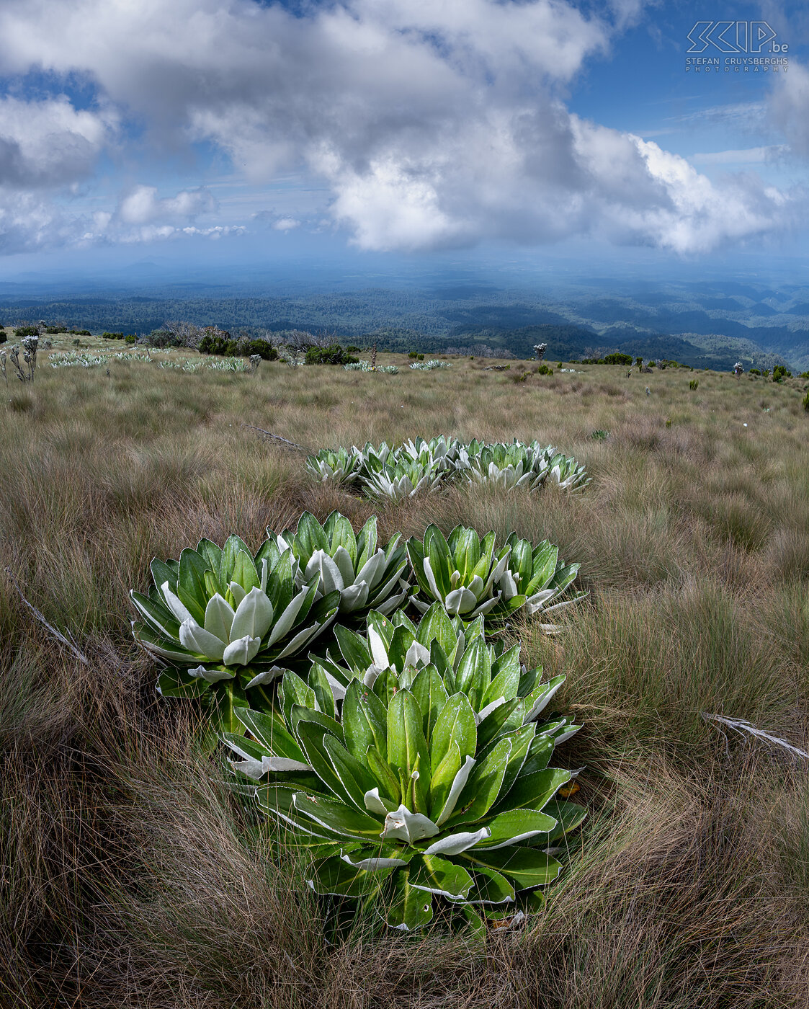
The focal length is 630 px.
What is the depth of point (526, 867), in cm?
89.6
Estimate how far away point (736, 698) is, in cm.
126.4
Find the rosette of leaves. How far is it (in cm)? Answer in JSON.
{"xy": [417, 776], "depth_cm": 91.9}
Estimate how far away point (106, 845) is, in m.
0.950
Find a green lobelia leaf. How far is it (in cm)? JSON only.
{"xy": [519, 865], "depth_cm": 90.2}
